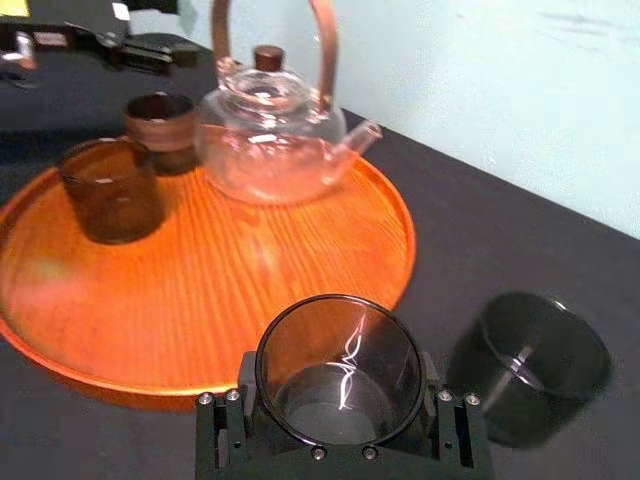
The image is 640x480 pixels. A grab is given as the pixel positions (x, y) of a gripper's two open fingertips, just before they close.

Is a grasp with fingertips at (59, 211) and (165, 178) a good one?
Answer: Yes

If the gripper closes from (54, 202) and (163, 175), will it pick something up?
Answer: Yes

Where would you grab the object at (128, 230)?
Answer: [[52, 202], [169, 179]]

